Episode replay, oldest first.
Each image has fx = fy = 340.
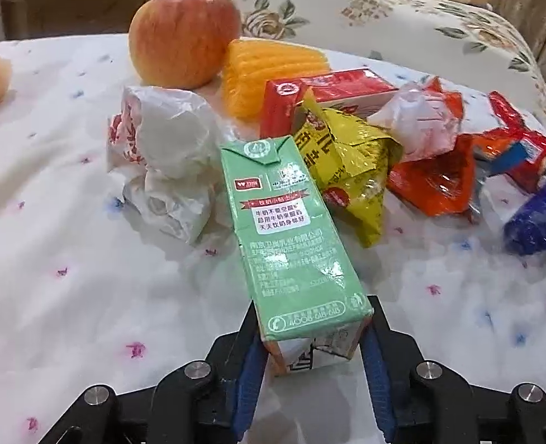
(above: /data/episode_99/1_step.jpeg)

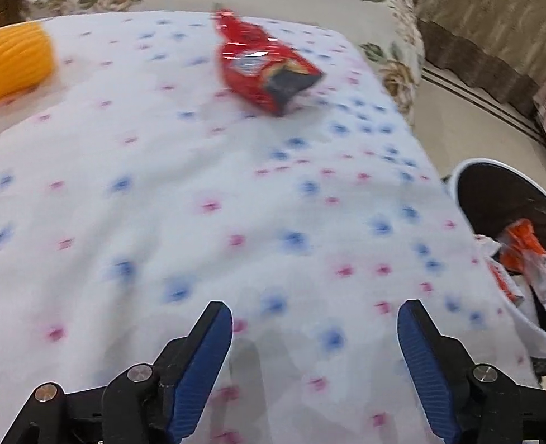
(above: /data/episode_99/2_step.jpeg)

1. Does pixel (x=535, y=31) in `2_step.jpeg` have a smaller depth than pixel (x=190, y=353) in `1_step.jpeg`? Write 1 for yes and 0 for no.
0
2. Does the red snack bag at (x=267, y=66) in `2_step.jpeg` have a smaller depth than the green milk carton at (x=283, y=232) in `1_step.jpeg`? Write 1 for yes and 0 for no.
0
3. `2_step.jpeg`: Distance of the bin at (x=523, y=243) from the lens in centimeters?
29.5 cm
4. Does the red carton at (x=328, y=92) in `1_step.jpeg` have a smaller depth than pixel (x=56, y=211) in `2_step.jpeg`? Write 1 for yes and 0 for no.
0
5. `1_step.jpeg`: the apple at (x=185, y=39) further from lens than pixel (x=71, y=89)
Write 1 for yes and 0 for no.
0
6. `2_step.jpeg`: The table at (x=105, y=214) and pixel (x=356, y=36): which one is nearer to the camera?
the table at (x=105, y=214)
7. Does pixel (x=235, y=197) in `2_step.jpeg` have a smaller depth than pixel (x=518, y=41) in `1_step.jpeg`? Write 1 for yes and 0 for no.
1
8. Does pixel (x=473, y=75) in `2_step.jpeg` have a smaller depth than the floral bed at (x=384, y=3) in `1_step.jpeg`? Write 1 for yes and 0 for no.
0
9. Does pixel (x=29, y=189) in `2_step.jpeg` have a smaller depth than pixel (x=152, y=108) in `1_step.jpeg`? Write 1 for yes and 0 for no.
0
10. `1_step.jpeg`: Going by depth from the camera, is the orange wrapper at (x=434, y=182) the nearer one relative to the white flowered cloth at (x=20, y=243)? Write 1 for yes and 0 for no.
0
